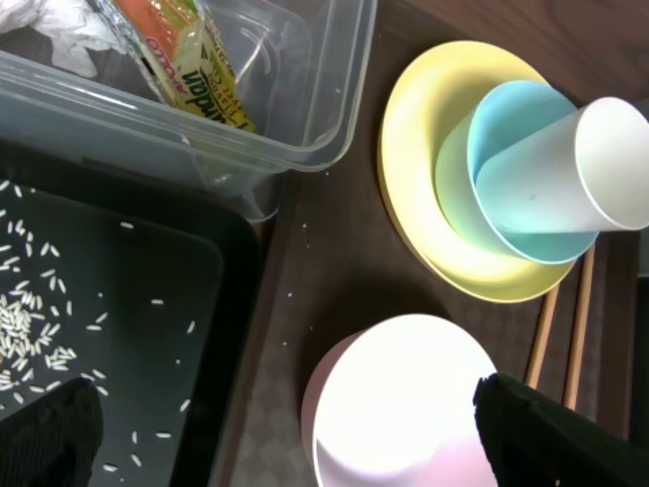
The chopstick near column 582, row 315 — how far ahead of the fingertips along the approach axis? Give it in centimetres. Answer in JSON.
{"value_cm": 20.4}
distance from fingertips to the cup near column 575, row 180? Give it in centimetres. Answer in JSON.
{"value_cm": 21.2}
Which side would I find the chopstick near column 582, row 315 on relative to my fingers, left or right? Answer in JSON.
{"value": "right"}
